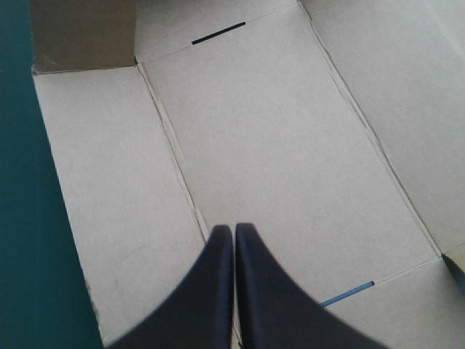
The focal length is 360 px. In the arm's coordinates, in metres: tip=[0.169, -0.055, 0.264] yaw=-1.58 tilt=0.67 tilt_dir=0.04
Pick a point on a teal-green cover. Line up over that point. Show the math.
Teal-green cover: at (29, 219)
Going straight down, the gripper lands at: (241, 261)
Error right in the picture ≈ -0.198 m
Error up in the picture ≈ 0.044 m
Picture right, in the arm's axes = (cos(yaw), sin(yaw)) = (cos(-1.58), sin(-1.58)) = (-0.009, -1.000)
Picture up, in the arm's axes = (-sin(yaw), cos(yaw)) = (1.000, -0.009)
Move = error right × picture right + error up × picture up = -0.198 × (-0.009, -1.000) + 0.044 × (1.000, -0.009) = (0.046, 0.198) m
Target = tip + move = (0.169, -0.055) + (0.046, 0.198) = (0.215, 0.143) m
Length of the move = √(0.046² + 0.198²) = 0.203 m
Already lined up (within 0.02 m)? 0.203 ≥ 0.02, so no
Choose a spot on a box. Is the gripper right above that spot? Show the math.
Box: at (290, 145)
Going straight down, the gripper lands at: (241, 261)
Error right in the picture ≈ 0.050 m
Error up in the picture ≈ 0.102 m
Picture right, in the arm's axes = (cos(yaw), sin(yaw)) = (cos(-1.58), sin(-1.58)) = (-0.009, -1.000)
Picture up, in the arm's axes = (-sin(yaw), cos(yaw)) = (1.000, -0.009)
Move = error right × picture right + error up × picture up = 0.050 × (-0.009, -1.000) + 0.102 × (1.000, -0.009) = (0.102, -0.051) m
Target = tip + move = (0.169, -0.055) + (0.102, -0.051) = (0.271, -0.106) m
Length of the move = √(0.102² + (-0.051)²) = 0.114 m
Lined up (within 0.02 m)? 0.114 ≥ 0.02, so no
